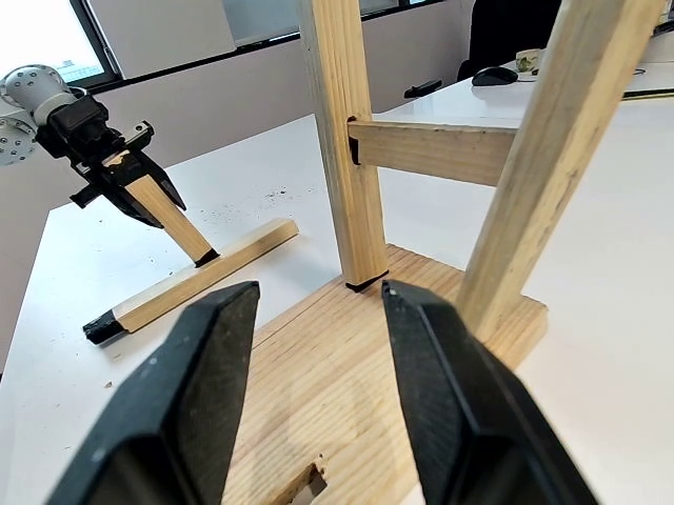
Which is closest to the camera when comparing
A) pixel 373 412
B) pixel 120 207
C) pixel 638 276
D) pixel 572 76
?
pixel 572 76

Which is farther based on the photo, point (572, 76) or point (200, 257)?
point (200, 257)

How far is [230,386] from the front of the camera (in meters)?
0.078

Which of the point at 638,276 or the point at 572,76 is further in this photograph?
the point at 638,276

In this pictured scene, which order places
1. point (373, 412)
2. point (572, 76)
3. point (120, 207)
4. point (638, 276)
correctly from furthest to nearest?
point (120, 207) → point (638, 276) → point (373, 412) → point (572, 76)

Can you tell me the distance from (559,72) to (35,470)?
1.156 ft

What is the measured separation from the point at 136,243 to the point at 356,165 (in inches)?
15.81

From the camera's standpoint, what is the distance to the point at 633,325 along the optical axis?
0.197 metres

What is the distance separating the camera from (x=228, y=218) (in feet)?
1.544

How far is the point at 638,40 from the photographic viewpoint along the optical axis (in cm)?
9.5

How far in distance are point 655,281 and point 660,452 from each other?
129 mm

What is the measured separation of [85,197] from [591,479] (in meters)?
0.422

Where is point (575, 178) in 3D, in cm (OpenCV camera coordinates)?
(9.5, -3.6, 12.5)

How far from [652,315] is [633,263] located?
53 millimetres

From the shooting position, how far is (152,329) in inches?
11.85

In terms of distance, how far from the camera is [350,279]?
0.804 ft

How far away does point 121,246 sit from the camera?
0.470 m

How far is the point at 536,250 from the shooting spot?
0.485 ft

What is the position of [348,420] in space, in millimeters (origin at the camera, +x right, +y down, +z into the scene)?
(8, 75, 160)

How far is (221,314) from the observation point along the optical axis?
0.075 meters

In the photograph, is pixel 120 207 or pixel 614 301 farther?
pixel 120 207

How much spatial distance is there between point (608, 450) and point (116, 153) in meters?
0.400

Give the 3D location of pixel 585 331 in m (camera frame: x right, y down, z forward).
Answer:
(0.160, 0.039, 0.202)
